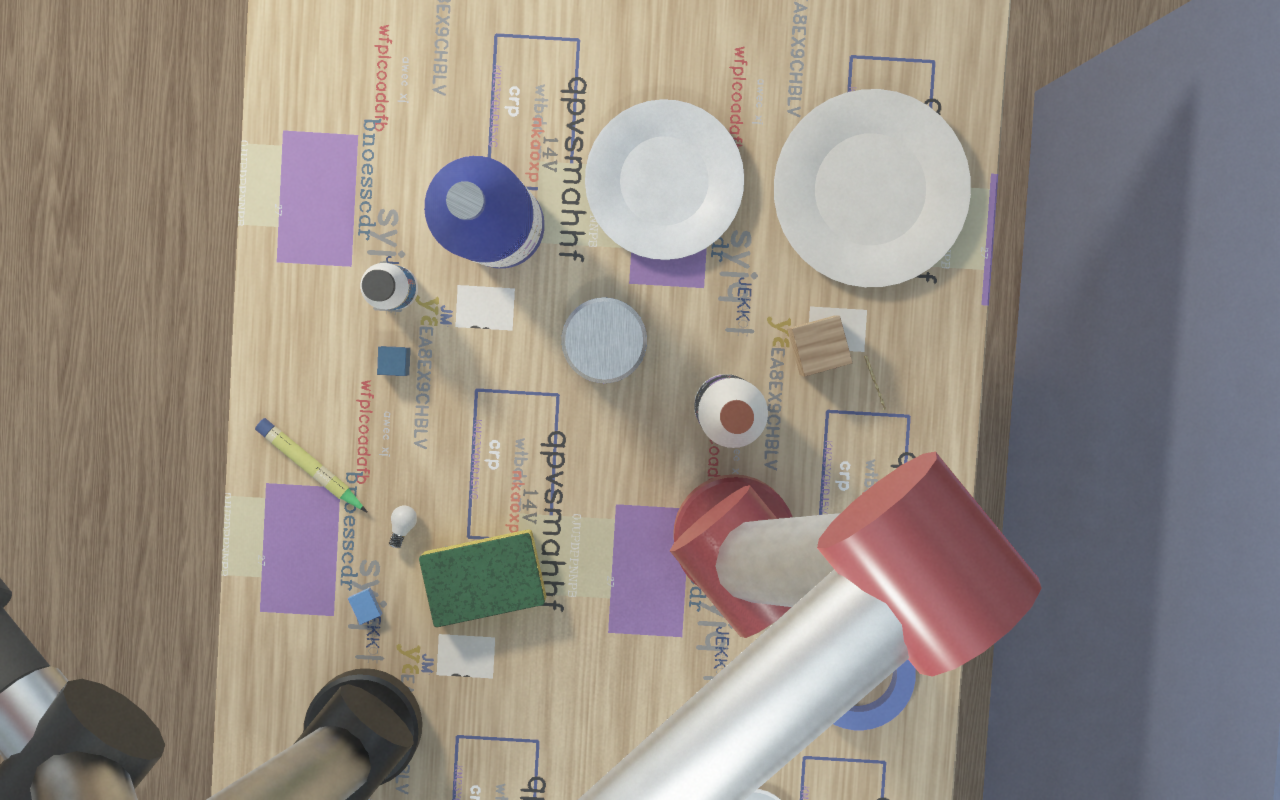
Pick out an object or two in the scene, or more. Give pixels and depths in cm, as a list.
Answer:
- plate (872, 188): 151.5 cm
- sponge (482, 578): 150.8 cm

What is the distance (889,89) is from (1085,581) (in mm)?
813

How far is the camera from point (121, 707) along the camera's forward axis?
1144mm

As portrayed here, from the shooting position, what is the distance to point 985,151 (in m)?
1.517

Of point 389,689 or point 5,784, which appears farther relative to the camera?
point 389,689

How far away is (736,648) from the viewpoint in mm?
1544

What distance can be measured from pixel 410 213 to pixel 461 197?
0.324m

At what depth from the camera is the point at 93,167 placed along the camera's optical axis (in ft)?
7.996

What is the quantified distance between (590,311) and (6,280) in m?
1.371

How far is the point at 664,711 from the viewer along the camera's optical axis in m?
1.547

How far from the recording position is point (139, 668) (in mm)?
2480

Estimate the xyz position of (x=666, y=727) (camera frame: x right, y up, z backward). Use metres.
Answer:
(0.017, -0.210, -0.968)

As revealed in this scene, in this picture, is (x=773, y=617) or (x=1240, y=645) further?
(x=1240, y=645)

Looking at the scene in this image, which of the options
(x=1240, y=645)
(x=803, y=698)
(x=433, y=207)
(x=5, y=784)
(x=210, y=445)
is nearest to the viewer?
(x=803, y=698)

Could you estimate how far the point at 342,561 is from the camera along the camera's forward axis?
60.62 inches

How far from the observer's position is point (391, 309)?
148.4cm

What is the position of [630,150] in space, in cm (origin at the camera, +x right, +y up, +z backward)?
(-1.0, 25.0, -151.3)

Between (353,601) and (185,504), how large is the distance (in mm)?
1041
